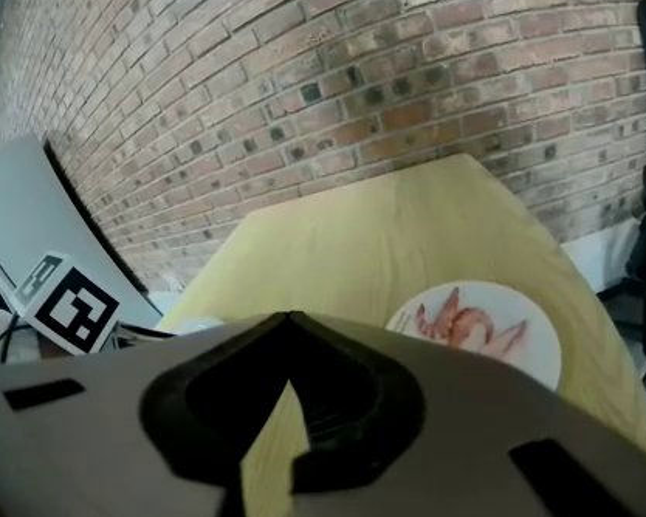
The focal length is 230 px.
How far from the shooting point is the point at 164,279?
1109 millimetres

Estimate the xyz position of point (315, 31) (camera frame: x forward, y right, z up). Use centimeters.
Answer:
(33.6, 0.1, 46.0)

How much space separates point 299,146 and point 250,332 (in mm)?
530

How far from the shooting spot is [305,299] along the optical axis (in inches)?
12.90

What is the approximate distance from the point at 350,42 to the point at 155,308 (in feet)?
5.449

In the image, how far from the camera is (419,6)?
27.8 cm

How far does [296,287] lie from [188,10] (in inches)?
26.92

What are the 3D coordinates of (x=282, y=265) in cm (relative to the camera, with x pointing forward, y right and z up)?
(40.8, -6.9, -1.3)

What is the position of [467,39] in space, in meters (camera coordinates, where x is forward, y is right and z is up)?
(0.308, 0.319, 0.412)

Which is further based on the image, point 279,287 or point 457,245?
point 279,287

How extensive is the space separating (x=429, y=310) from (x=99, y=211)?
56.04 inches

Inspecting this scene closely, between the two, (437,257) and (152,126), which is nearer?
(437,257)

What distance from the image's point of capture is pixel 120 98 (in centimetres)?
46.1

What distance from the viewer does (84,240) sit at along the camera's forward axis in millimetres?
877

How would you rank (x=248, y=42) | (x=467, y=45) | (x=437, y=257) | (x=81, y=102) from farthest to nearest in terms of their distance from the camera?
(x=81, y=102) → (x=248, y=42) → (x=467, y=45) → (x=437, y=257)

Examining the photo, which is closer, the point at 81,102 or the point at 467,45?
the point at 467,45

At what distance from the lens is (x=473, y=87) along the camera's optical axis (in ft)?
1.230

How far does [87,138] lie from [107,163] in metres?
0.156

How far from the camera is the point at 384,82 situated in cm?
39.9

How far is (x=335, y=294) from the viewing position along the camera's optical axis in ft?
1.035

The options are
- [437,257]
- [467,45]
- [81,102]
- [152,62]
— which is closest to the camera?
[437,257]

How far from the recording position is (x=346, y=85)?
41.3 cm

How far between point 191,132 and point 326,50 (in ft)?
1.435
